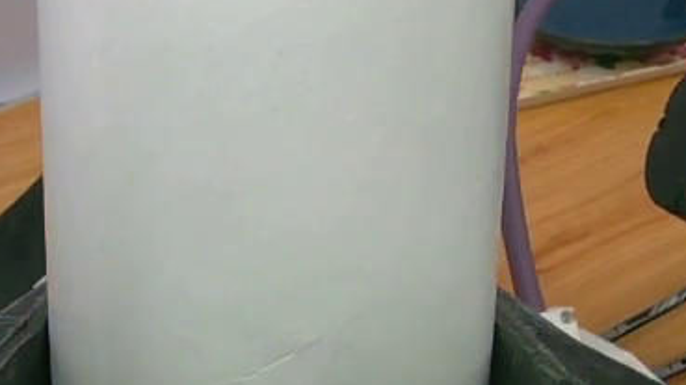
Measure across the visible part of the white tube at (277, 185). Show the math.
Actual size: about 5.5 cm
Edges: (47, 185), (499, 185)
Size in pixels = 499 - 47 = 452 px
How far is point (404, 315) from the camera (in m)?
0.092
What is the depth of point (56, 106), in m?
0.094
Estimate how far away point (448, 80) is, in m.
0.090
